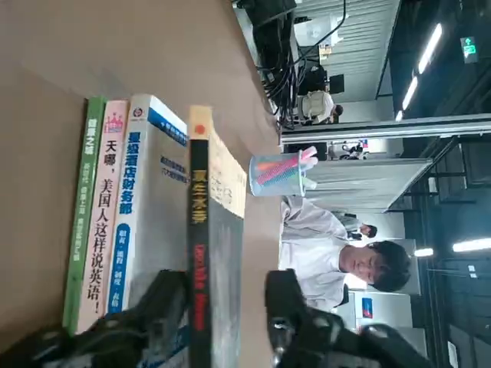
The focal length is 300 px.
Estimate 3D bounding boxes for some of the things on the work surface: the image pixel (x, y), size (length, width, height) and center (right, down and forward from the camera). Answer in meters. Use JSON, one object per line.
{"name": "pink book", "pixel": [93, 304], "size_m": [0.136, 0.005, 0.028], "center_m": [-0.092, 0.015, 0.177]}

